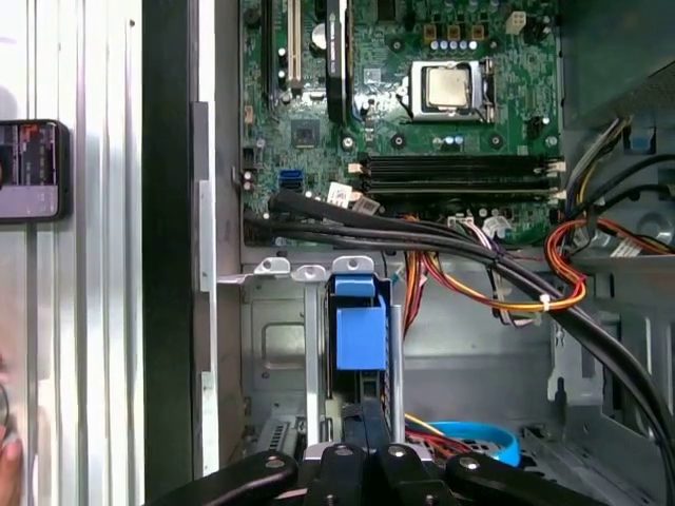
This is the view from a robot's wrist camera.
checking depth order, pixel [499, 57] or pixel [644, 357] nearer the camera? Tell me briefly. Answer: Pixel [644, 357] is nearer.
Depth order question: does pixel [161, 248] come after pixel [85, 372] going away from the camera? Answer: no
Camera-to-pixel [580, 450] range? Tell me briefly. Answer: It's roughly 0.297 metres from the lens.
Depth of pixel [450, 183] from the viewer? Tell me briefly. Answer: 0.310 metres, roughly.
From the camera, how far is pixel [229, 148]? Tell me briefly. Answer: I'd estimate 0.291 metres.
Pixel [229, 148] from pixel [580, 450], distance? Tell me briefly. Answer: 0.331 metres
